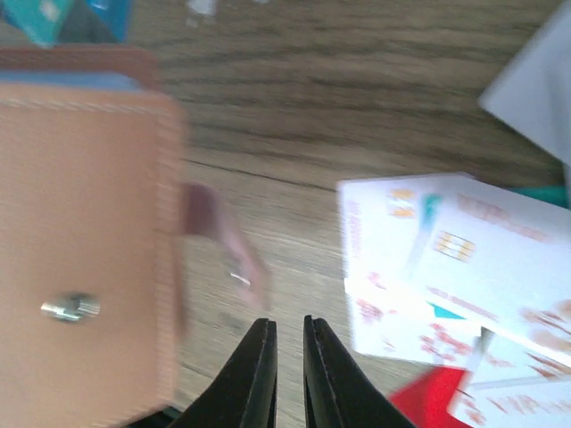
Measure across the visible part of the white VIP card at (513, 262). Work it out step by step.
Real span ≈ 5.4 cm
Edges: (483, 326), (542, 201)
Span in the image = √((542 - 483)² + (326 - 201)²) = 138 px
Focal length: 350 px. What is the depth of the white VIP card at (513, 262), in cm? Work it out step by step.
Depth = focal length × real span / span in the image = 350 × 5.4 / 138 = 13.7 cm
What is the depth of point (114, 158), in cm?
7.2
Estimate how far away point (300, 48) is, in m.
0.15
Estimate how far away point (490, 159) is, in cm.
13.0
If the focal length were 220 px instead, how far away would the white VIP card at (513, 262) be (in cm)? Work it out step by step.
Depth = focal length × real span / span in the image = 220 × 5.4 / 138 = 8.6 cm
